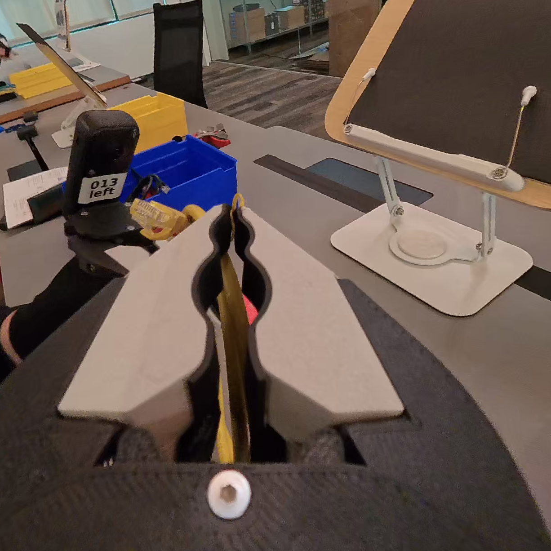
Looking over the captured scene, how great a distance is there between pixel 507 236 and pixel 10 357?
64.1 centimetres

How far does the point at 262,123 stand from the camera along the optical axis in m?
2.91

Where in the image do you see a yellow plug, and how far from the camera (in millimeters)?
(153, 213), 195 millimeters

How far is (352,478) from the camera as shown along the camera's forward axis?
0.182ft

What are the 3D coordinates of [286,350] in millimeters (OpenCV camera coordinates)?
(2, 15, 78)

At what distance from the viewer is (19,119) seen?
1.52m

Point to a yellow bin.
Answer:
(153, 116)

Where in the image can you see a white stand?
(433,261)

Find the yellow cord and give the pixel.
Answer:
[232, 326]

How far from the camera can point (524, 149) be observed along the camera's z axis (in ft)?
1.17

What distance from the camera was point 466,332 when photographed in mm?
444

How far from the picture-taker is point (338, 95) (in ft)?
1.71

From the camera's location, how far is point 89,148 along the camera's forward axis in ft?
0.79

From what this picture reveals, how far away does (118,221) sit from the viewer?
11.13 inches

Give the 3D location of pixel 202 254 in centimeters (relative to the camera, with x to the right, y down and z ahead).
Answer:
(-2.1, -0.7, 10.1)
